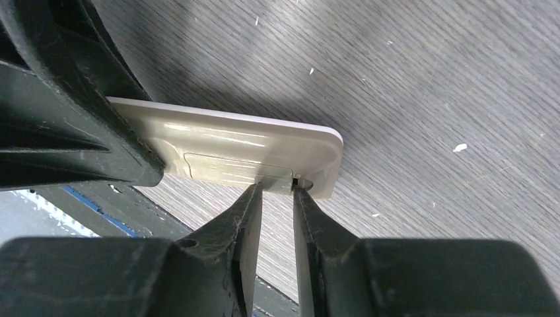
1. What margin of depth does pixel <100, 190> have over pixel <476, 47>? A rough figure will do.
roughly 142 mm
2. In this image, is pixel <467, 27> over 200 mm away from the camera?
no
3. Say the depth of pixel <395, 201>. A rough figure will do.
roughly 164 mm
